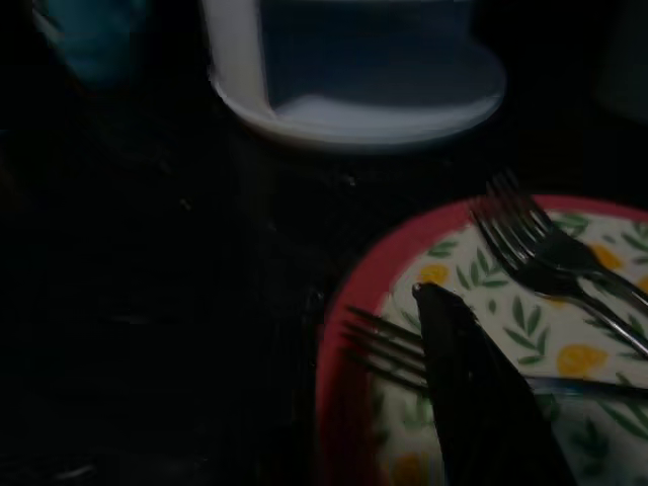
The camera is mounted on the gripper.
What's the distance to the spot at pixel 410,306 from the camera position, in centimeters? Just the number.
15.1

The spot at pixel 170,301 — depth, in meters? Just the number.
0.177

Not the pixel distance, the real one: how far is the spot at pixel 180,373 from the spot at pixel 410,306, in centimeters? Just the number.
8.8

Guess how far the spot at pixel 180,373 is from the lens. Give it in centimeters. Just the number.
15.3

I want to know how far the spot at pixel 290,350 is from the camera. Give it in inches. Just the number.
6.3

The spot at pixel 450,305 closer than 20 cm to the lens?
Yes.

